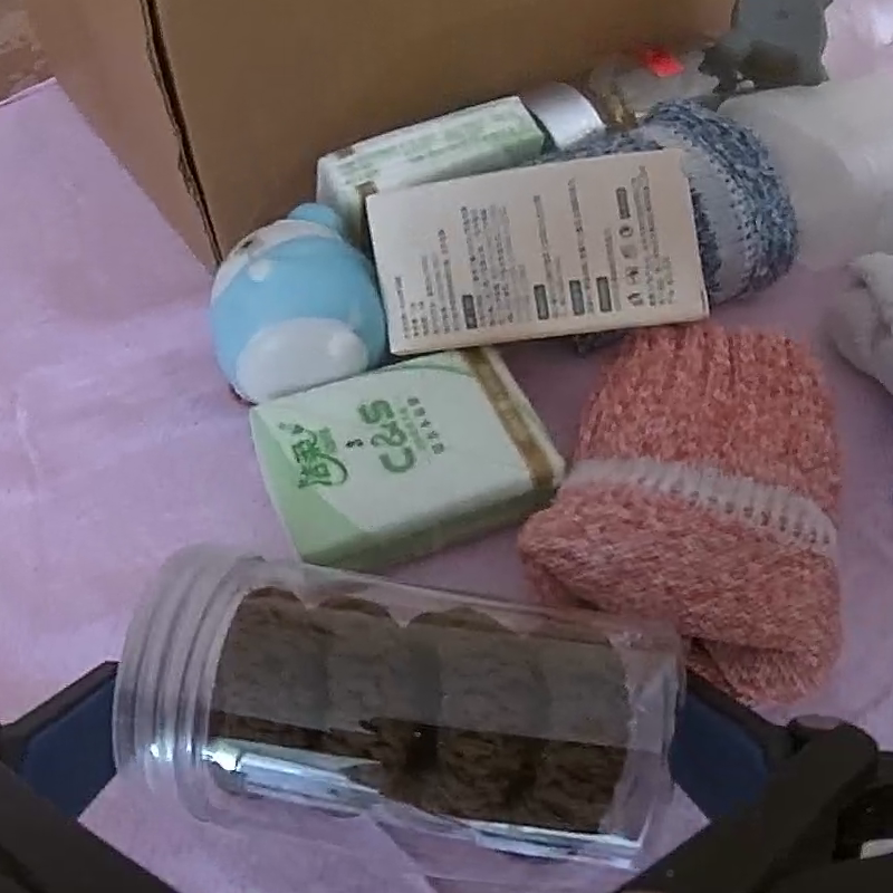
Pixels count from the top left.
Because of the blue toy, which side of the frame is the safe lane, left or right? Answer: Right
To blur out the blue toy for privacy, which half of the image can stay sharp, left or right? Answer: Right
